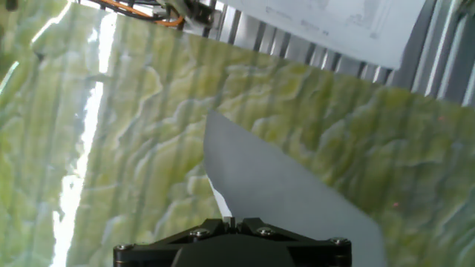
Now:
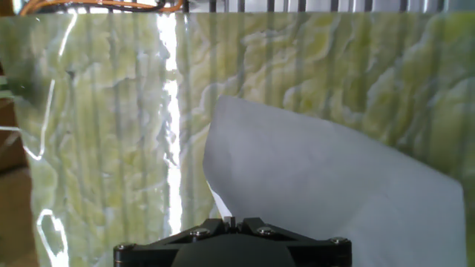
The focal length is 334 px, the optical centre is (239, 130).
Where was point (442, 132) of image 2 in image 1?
[372, 178]
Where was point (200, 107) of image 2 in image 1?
[173, 118]
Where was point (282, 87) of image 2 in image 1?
[253, 116]
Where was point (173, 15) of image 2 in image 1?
[167, 29]
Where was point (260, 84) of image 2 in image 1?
[234, 109]
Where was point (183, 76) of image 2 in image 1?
[163, 86]
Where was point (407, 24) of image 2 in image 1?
[360, 88]
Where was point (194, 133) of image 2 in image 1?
[160, 141]
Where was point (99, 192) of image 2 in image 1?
[37, 184]
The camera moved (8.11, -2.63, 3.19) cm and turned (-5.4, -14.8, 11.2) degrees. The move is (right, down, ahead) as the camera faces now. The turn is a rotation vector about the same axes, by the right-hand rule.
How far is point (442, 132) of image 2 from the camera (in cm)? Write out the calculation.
Same point in image 1: (372, 178)
Lens distortion: small
With the camera's turn undone = (372, 178) rotated by (5.4, 14.8, -11.2) degrees = (490, 111)
Shift in x = 490 - 442 = 48 px
Pixels from centre = 490 - 239 = 251 px
Depth = (focal length * move right - pixels from centre * move ahead) / shift = (334 * 8.11 - 251 * 3.19) / 48 = (2708.74 - 800.69) / 48 = 1908.05 / 48 = 39.8 cm
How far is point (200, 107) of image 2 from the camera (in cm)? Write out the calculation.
Same point in image 1: (173, 118)
Lens distortion: small
With the camera's turn undone = (173, 118) rotated by (5.4, 14.8, -11.2) degrees = (255, 91)
Shift in x = 255 - 200 = 55 px
Pixels from centre = 255 - 239 = 16 px
Depth = (focal length * move right - pixels from centre * move ahead) / shift = (334 * 8.11 - 16 * 3.19) / 55 = (2708.74 - 51.04) / 55 = 2657.7 / 55 = 48.3 cm
